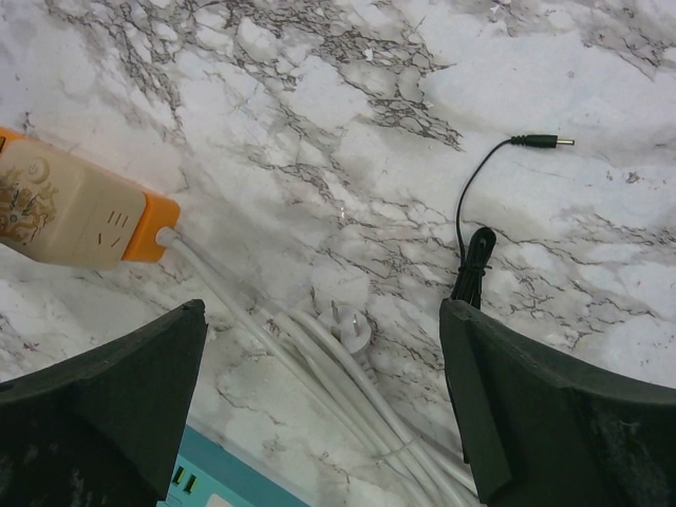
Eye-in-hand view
> Is the white two-prong plug at (352, 325) to the left of the robot's fingers?
[A] No
[B] Yes
[A] No
> The cream strip at (75, 217) left of the jaws?
[A] Yes
[B] No
[A] Yes
> The white two-prong plug at (352, 325) won't move. To reach it, does the cream strip at (75, 217) go up or down in the image?
[A] down
[B] up
[A] down
